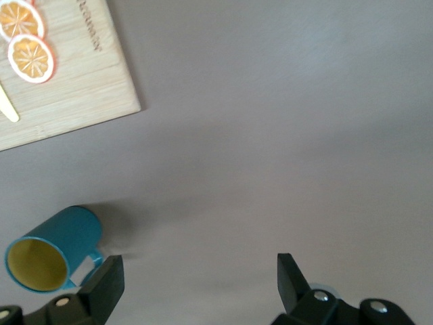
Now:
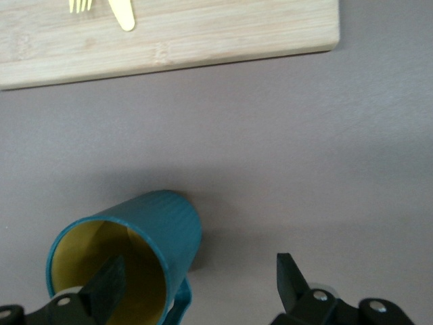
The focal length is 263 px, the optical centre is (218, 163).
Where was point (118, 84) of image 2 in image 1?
[22, 150]
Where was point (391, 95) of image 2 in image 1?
[179, 131]
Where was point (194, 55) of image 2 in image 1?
[61, 130]
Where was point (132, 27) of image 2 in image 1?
[17, 119]
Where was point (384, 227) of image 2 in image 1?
[196, 201]
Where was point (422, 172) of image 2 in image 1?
[206, 169]
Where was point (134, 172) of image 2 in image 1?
[51, 199]
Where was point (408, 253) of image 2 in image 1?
[211, 212]
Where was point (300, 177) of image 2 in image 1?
[144, 184]
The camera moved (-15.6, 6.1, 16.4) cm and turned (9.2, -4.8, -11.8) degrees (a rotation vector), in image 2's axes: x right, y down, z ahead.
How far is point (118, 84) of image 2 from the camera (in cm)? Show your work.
In image 1: (22, 150)
Lens distortion: small
Corrected for the turn = (22, 150) rotated by (-9.2, 4.8, 11.8) degrees = (57, 156)
Parallax in y = 156 - 84 = 72 px
Pixels from centre = 156 - 163 = -7 px
Depth = (focal length * move down - pixels from centre * move ahead) / parallax = (263 * 6.1 - (-7) * 16.4) / 72 = (1604.3 - (-114.8)) / 72 = 1719.1 / 72 = 23.9 cm
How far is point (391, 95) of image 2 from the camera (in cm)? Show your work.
In image 1: (179, 131)
Lens distortion: small
Corrected for the turn = (179, 131) rotated by (-9.2, 4.8, 11.8) degrees = (204, 168)
Parallax in x = 204 - 391 = -187 px
Pixels from centre = 204 - 218 = -14 px
Depth = (focal length * move right - pixels from centre * move ahead) / parallax = (263 * (-15.6) - (-14) * 16.4) / (-187) = (-4102.8 - (-229.6)) / (-187) = -3873.2 / (-187) = 20.7 cm
